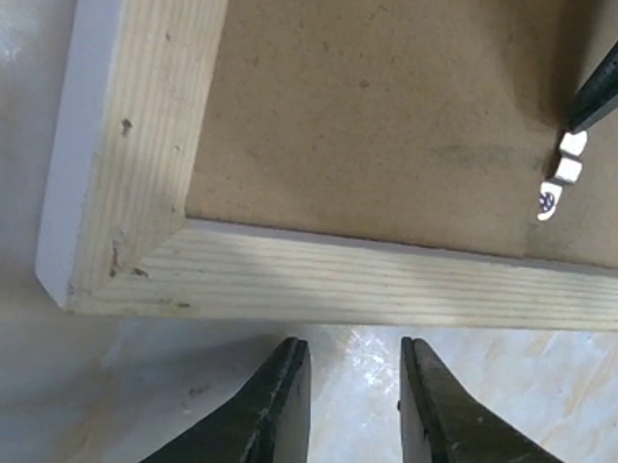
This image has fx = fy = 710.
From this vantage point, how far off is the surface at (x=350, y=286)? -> Roughly 0.130 m.
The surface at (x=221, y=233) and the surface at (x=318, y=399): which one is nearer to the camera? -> The surface at (x=221, y=233), it seems.
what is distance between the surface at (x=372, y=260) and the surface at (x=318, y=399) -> It comes to 0.045 m.
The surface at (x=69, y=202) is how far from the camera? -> Approximately 0.106 m.
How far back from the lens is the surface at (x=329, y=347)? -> The camera is 0.158 m from the surface at (x=329, y=347).
